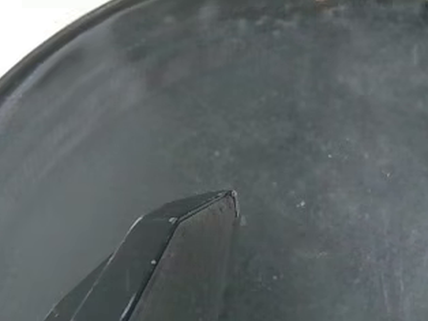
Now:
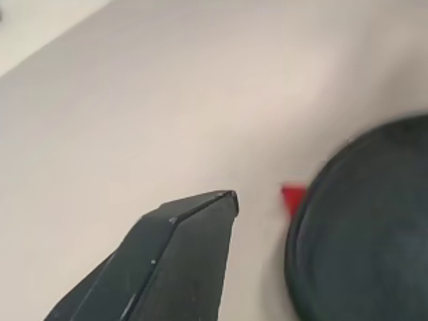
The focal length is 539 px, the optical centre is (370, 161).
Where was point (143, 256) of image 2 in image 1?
on the gripper
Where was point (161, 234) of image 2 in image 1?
on the gripper
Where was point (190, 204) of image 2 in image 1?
on the gripper
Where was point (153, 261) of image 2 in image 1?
on the gripper
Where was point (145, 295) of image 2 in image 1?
on the gripper
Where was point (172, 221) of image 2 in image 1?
on the gripper
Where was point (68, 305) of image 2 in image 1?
on the gripper
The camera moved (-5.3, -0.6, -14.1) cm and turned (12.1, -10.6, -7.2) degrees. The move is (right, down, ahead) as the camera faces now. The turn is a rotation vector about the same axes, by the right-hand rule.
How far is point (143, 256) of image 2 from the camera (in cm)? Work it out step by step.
Same point in image 1: it moves with the camera, so can't triangulate
Depth ≈ 7.0 cm
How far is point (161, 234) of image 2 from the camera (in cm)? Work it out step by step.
Same point in image 1: it moves with the camera, so can't triangulate
Depth ≈ 7.4 cm
